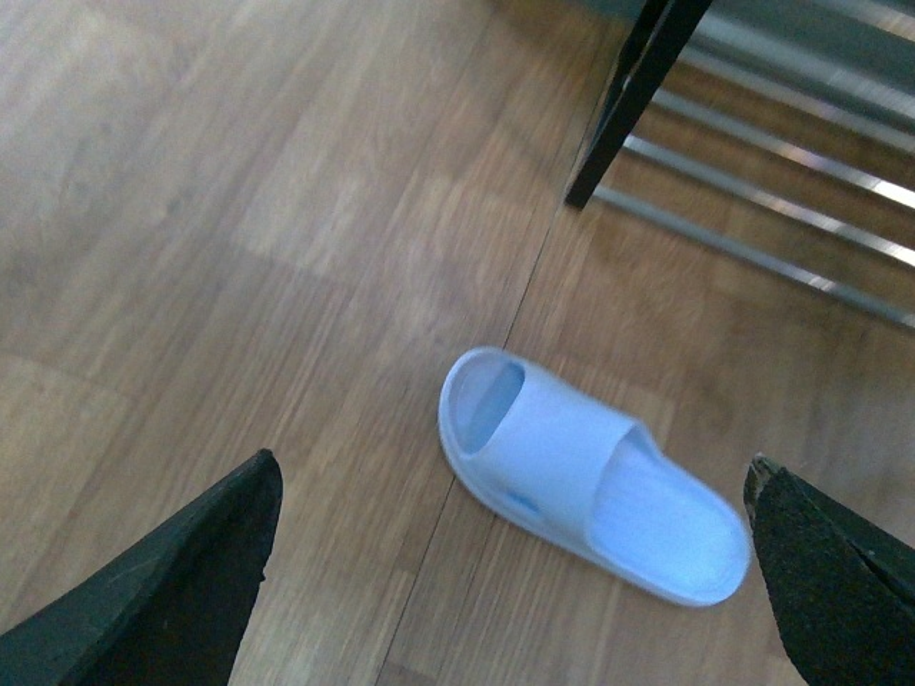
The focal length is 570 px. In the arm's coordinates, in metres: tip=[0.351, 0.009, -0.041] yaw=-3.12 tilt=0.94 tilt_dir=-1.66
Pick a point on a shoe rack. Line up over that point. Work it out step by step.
Shoe rack: at (636, 86)
Where the gripper would land: (386, 565)
Offset right in the picture ≈ 0.134 m
Offset up in the picture ≈ 0.293 m
Picture right, in the arm's axes = (cos(yaw), sin(yaw)) = (cos(-3.12), sin(-3.12)) = (-1.000, -0.022)
Picture up, in the arm's axes = (-sin(yaw), cos(yaw)) = (0.022, -1.000)
Move = offset right × picture right + offset up × picture up = 0.134 × (-1.000, -0.022) + 0.293 × (0.022, -1.000) = (-0.128, -0.296) m
New position = tip + move = (0.351, 0.009) + (-0.128, -0.296) = (0.223, -0.287) m
Length of the move = √((-0.128)² + (-0.296)²) = 0.322 m
Already lined up (within 0.02 m)? 0.322 ≥ 0.02, so no
